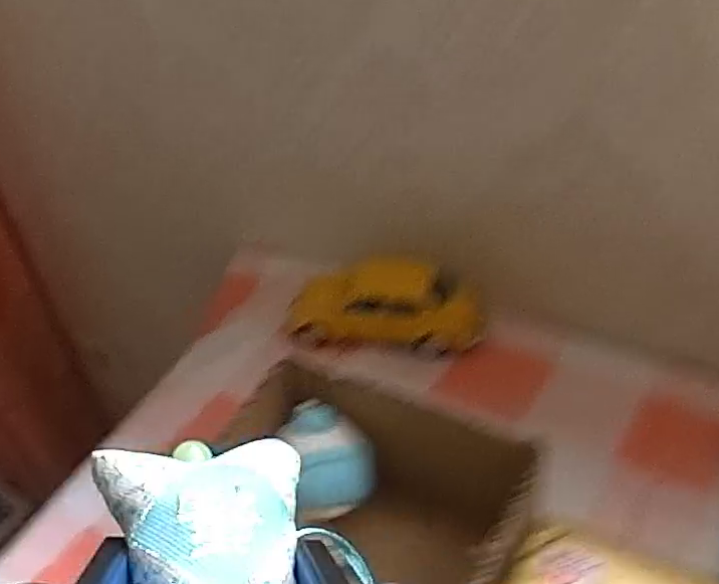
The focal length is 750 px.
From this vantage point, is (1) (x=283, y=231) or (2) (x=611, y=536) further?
(1) (x=283, y=231)

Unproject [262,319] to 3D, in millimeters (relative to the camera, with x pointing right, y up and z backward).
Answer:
(-64, -18, -492)

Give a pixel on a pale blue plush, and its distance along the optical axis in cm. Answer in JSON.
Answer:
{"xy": [324, 462], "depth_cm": 32.5}

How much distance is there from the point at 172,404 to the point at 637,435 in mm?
270

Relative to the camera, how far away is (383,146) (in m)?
0.442

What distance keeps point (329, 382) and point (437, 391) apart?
95 mm

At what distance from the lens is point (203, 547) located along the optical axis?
0.124m

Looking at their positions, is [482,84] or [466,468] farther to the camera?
[482,84]

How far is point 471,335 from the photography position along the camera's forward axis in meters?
0.434

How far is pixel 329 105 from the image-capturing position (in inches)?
17.57

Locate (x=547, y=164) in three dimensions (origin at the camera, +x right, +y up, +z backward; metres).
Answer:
(0.102, 0.069, -0.390)

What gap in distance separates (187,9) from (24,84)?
0.230 m

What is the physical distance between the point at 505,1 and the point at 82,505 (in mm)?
348

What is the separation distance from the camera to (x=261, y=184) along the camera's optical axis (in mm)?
521

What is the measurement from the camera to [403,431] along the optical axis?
33.6 centimetres

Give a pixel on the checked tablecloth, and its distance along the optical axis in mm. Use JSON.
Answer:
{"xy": [667, 428], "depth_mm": 374}

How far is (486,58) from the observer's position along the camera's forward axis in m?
0.371

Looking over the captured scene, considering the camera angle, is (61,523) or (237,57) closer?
(61,523)

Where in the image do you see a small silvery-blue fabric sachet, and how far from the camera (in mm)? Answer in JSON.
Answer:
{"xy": [210, 569], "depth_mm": 123}

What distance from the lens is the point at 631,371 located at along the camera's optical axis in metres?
0.411

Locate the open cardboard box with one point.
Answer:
[511, 497]
